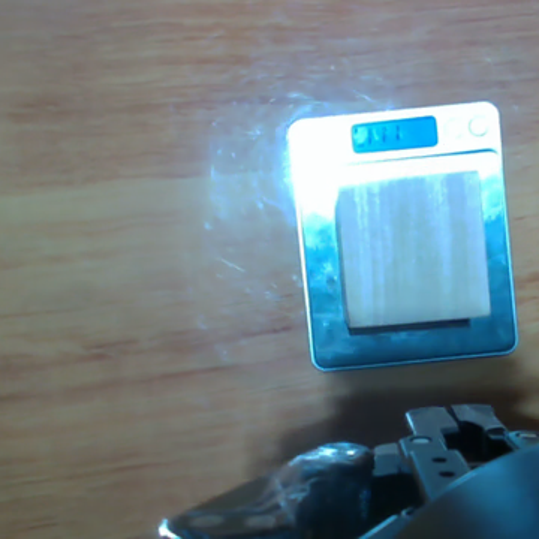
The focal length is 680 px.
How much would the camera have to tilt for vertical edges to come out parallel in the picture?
about 85°
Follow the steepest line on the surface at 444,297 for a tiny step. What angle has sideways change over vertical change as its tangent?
about 88°
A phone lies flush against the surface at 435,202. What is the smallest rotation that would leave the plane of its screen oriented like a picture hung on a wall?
about 84°
